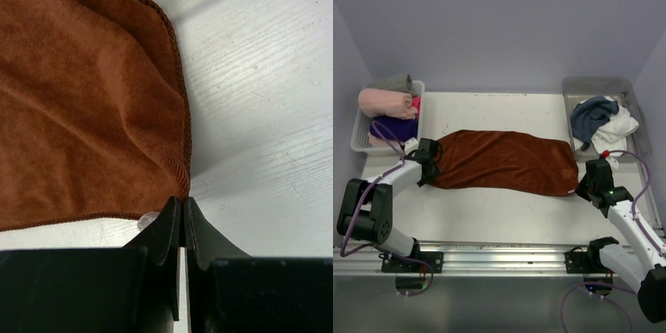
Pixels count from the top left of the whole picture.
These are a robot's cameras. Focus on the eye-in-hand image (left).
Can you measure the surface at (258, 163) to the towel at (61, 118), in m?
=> 0.156 metres
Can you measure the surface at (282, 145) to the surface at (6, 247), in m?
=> 0.286 metres
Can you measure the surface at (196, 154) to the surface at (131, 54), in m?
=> 0.083 metres
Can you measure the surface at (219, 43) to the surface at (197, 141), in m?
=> 0.069 metres
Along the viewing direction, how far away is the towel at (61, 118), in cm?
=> 22.0 centimetres
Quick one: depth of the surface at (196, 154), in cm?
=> 20.8 centimetres
